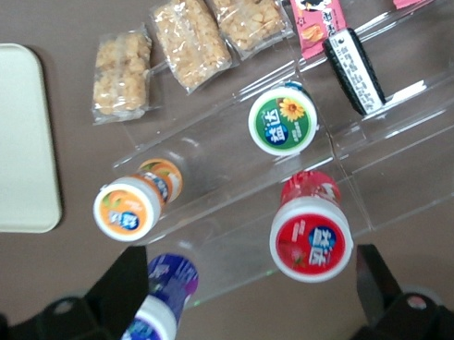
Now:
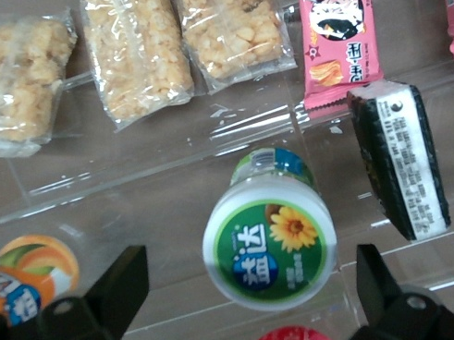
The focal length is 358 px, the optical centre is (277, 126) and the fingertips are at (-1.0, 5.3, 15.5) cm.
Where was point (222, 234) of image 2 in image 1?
[257, 117]
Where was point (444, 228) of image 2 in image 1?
[381, 105]
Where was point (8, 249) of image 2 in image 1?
[143, 165]
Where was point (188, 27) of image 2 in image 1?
[221, 20]
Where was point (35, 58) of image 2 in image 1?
[131, 58]
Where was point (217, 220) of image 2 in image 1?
[253, 111]
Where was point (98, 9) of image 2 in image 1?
[163, 20]
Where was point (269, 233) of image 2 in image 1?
[280, 113]
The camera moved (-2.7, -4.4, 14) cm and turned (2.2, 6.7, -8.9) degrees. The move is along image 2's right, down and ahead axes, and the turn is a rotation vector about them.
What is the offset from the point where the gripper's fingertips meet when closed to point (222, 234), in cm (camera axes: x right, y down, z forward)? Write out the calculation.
Same point in image 1: (257, 117)
Lens distortion: small
Corrected for the turn = (257, 117) rotated by (-2.2, -6.7, 8.9) degrees = (215, 124)
Parallax in y = 124 - 234 = -110 px
Pixels from centre = 124 - 126 = -2 px
Depth = (focal length * move down - pixels from centre * move ahead) / parallax = (358 * (-4.4) - (-2) * 14) / (-110) = (-1575.2 - (-28)) / (-110) = -1547.2 / (-110) = 14.1 cm
Right of the camera = (x - centre x) * depth / focal length = (222 - 277) * 14.1 / 358 = -2.2 cm
Down from the camera = (y - centre y) * depth / focal length = (234 - 126) * 14.1 / 358 = 4.3 cm
Offset = (right, down, depth) - fingertips = (-2.2, 4.3, 14.1) - (-1.0, 5.3, 15.5) = (-1.2, -1.0, -1.4) cm
Would closing now pinch that exact spot? maybe
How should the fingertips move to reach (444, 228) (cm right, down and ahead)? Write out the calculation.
Same point in image 1: (381, 105)
Lens distortion: small
Corrected for the turn = (381, 105) rotated by (-2.2, -6.7, 8.9) degrees = (338, 132)
Parallax in x = 338 - 444 = -106 px
Pixels from centre = 338 - 277 = 61 px
Depth = (focal length * move right - pixels from centre * move ahead) / parallax = (358 * (-2.7) - 61 * 14) / (-106) = (-966.6 - 854) / (-106) = -1820.6 / (-106) = 17.2 cm
Right of the camera = (x - centre x) * depth / focal length = (444 - 277) * 17.2 / 358 = 8.0 cm
Down from the camera = (y - centre y) * depth / focal length = (228 - 126) * 17.2 / 358 = 4.9 cm
Offset = (right, down, depth) - fingertips = (8.0, 4.9, 17.2) - (-1.0, 5.3, 15.5) = (9.0, -0.4, 1.7) cm
Would closing now pinch that exact spot? no
